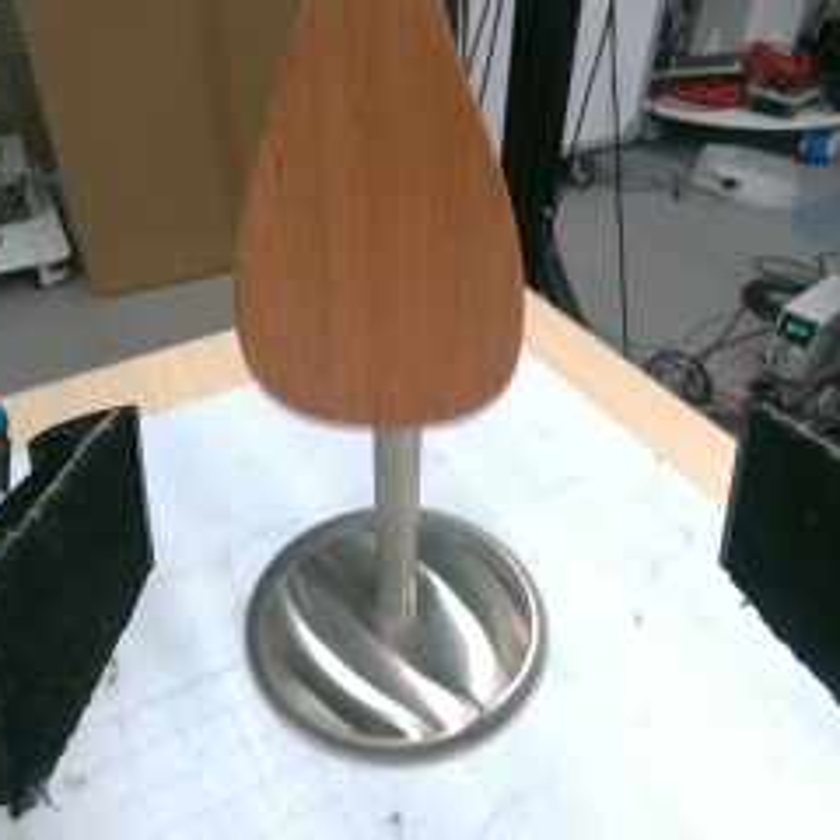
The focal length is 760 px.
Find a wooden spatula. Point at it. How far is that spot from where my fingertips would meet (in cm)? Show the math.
Where the fingertips would meet: pixel (416, 477), depth: about 11.2 cm
Wooden spatula: pixel (379, 264), depth: about 18.7 cm
Ahead = object depth - fingertip depth = 18.7 - 11.2 = 7.5 cm
Right of the fingertips: about -0.3 cm
Down from the fingertips: about -4.7 cm
Distance = sqrt(ahead^2 + right^2 + down^2) = sqrt(7.5^2 + (-0.3)^2 + (-4.7)^2) = 8.9 cm
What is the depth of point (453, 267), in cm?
18.6
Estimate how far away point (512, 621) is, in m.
0.366
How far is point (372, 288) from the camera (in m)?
0.191
